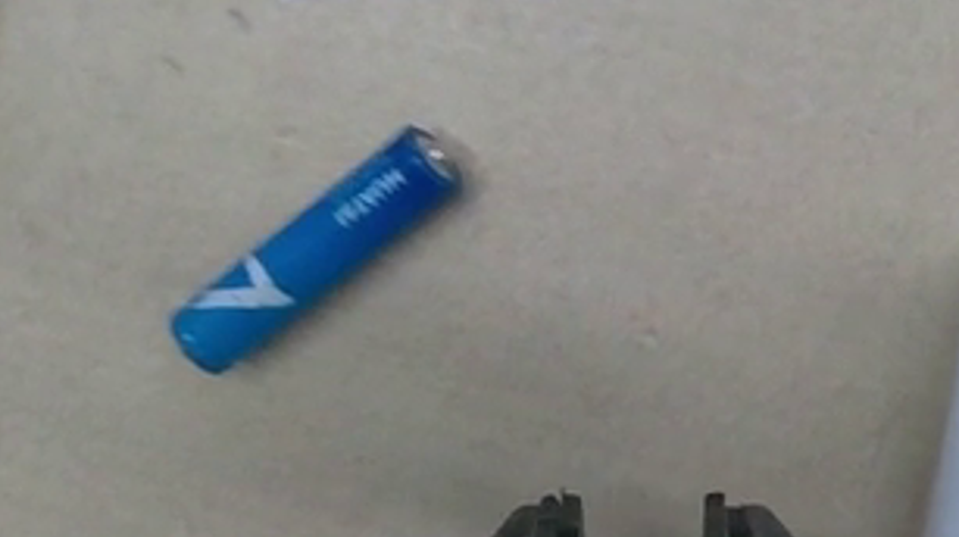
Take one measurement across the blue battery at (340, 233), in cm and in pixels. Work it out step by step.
Actual span ≈ 4.3 cm
Edge pixels: (189, 354), (446, 149)
Span in the image = √((446 − 189)² + (354 − 149)²) = 329 px
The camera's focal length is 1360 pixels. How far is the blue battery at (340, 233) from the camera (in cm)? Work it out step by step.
Depth = focal length × actual span ÷ span in the image = 1360 × 4.3 ÷ 329 = 17.8 cm
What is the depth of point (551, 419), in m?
0.179
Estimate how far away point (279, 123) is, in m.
0.178
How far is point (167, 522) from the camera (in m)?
0.191
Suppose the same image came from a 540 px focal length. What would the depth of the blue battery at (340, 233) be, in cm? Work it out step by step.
Depth = focal length × actual span ÷ span in the image = 540 × 4.3 ÷ 329 = 7.1 cm
